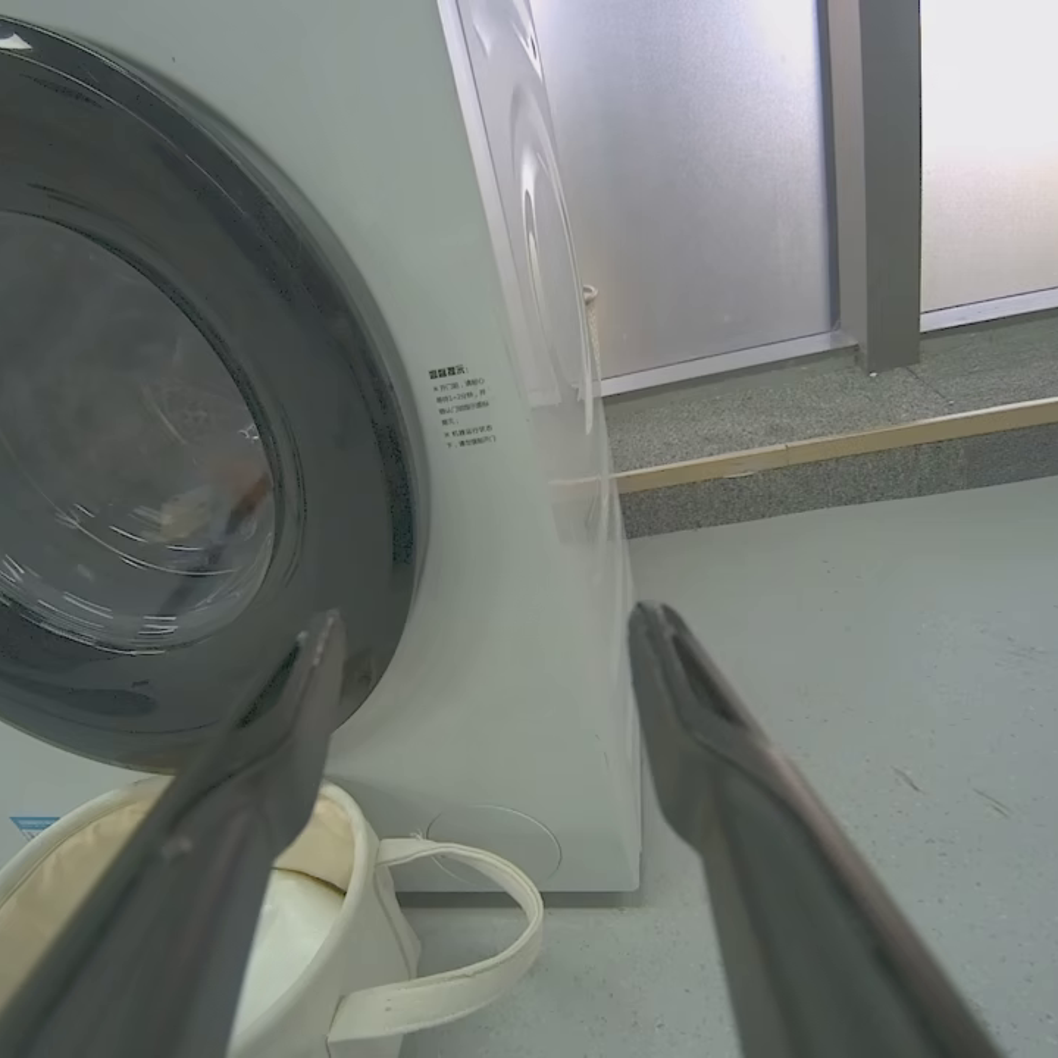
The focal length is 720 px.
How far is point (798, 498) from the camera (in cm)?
109.8
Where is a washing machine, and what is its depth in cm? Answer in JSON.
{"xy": [100, 281], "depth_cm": 43.1}
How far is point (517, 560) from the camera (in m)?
0.451
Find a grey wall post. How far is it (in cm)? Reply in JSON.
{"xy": [858, 174], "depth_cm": 107.2}
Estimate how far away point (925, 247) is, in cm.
116.9
